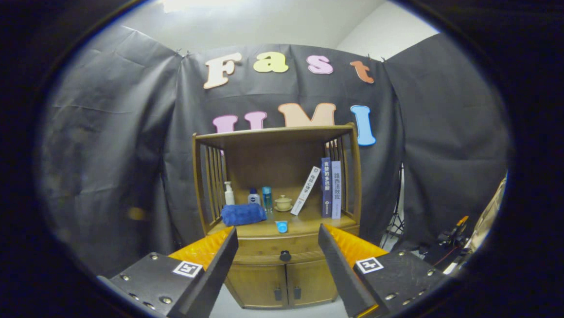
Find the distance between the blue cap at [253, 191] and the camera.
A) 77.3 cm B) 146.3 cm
A)
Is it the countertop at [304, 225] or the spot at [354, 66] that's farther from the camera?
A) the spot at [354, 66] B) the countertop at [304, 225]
A)
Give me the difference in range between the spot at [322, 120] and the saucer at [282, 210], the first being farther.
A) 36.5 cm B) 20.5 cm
B)
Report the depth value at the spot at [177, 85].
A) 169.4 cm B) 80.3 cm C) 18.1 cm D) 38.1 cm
B)
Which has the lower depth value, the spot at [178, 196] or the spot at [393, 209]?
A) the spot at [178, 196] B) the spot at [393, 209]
A)
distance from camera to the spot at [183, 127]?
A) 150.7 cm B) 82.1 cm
B)
